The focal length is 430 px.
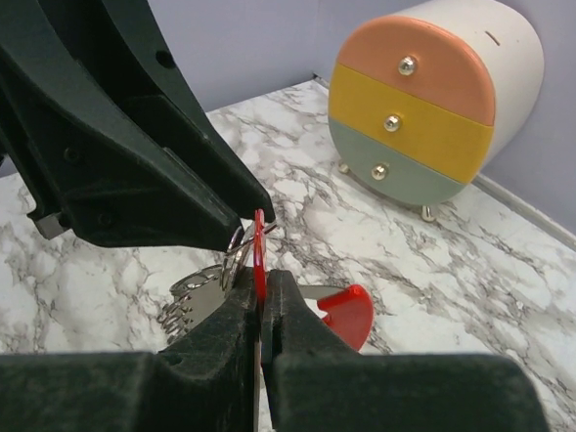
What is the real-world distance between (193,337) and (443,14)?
20.35 inches

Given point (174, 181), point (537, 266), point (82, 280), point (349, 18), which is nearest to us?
point (174, 181)

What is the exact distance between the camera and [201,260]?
53.6 cm

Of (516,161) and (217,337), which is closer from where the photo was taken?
(217,337)

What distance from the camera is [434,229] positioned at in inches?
23.45

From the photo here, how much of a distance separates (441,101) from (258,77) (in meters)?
0.482

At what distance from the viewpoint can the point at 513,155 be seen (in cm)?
63.8

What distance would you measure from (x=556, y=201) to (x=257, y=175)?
1.454 feet

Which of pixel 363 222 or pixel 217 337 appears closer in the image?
pixel 217 337

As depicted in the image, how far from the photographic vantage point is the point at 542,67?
55.0 centimetres

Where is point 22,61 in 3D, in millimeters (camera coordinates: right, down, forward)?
(-85, -50, 135)

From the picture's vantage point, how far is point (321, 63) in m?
0.919

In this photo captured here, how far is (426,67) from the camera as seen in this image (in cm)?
47.9

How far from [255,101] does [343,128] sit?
28.4cm

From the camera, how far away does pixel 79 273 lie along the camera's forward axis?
514 mm

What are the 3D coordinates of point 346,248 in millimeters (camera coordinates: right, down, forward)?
(78, 44, 562)

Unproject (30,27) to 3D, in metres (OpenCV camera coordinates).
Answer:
(-0.085, -0.062, 0.140)

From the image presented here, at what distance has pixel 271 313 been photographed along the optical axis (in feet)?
0.334

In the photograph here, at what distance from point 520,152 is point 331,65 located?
43.4 centimetres

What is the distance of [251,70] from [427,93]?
0.460 metres

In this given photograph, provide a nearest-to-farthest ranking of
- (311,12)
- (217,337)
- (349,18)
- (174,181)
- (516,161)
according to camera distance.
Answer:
(217,337), (174,181), (516,161), (349,18), (311,12)

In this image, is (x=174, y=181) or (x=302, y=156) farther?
(x=302, y=156)

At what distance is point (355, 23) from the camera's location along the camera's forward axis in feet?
2.612
